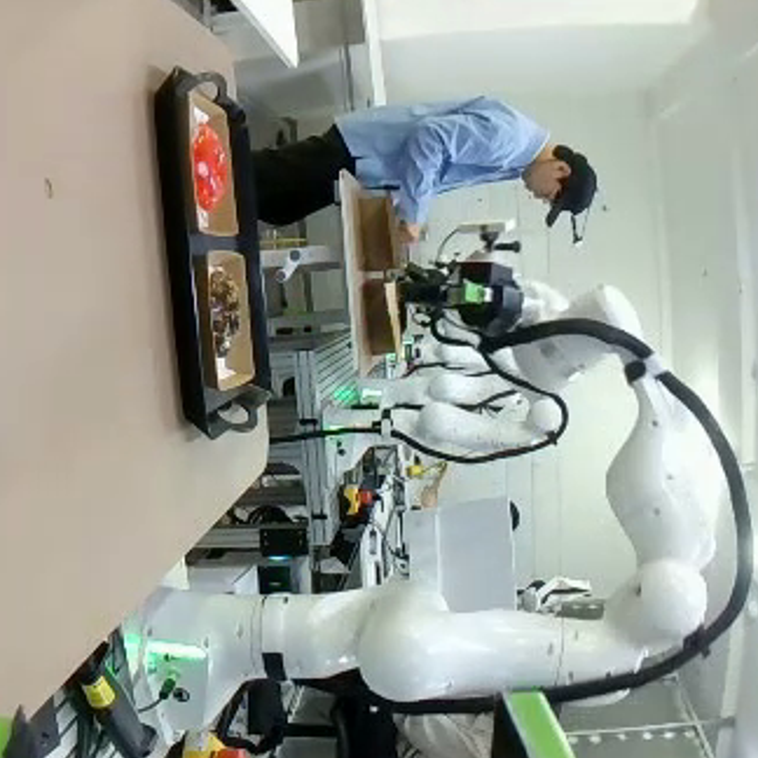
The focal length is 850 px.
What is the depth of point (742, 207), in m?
3.767
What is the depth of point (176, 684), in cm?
107.5
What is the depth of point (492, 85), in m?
4.605
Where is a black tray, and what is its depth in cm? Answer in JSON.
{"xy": [216, 412], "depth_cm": 92.1}
